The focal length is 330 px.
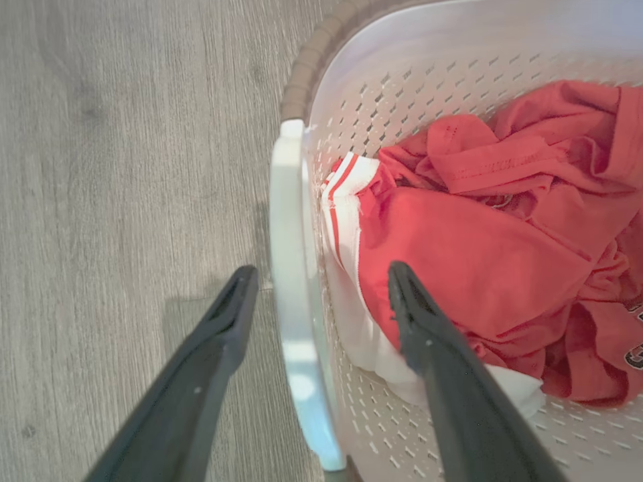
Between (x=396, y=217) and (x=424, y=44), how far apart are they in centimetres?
9.8

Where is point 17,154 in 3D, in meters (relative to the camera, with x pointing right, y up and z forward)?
(-0.249, 0.071, 0.265)

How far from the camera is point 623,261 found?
0.226 metres

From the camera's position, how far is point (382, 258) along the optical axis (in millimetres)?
202

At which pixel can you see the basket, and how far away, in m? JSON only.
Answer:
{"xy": [441, 74], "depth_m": 0.178}

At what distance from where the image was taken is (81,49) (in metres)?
0.275

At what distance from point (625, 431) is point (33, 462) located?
1.303ft

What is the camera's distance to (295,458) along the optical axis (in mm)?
257

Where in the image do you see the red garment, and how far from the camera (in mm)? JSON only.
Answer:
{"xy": [474, 254], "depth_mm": 211}

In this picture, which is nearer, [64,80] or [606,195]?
[606,195]

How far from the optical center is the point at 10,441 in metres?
0.246

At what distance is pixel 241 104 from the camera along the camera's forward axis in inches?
10.83

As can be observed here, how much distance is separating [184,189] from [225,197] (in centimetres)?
3.3

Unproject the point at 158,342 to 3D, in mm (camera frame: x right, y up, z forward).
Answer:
(-125, -78, 257)

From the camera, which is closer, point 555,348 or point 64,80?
point 555,348

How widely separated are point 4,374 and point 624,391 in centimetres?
43.3

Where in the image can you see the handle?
(290, 268)

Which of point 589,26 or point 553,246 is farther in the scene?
point 553,246

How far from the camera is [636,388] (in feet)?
0.625

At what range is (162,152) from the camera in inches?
10.58
